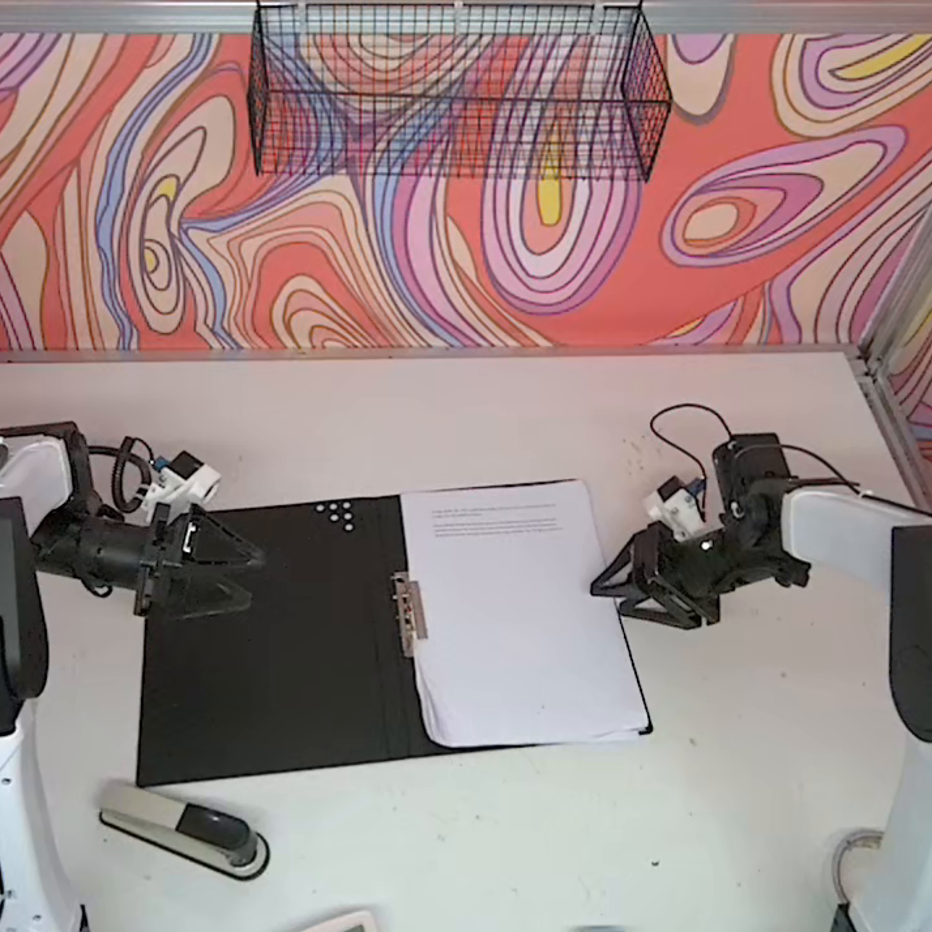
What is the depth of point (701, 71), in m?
1.003
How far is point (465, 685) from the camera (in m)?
0.935
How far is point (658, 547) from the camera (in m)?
0.907
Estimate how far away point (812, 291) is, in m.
1.221
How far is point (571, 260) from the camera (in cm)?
118.3
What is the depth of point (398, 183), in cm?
110.6
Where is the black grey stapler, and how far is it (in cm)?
(219, 841), 78.8 cm
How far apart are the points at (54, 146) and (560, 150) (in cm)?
55.7
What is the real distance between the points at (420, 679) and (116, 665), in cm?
30.3
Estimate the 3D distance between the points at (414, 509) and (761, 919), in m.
0.510
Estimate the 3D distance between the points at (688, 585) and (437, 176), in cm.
53.7
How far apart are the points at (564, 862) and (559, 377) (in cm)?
62.3
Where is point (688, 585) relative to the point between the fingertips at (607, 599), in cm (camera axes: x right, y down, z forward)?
5.5, -2.8, -9.2
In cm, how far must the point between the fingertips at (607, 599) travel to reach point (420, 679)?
21.4
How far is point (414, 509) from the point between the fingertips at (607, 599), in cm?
23.2
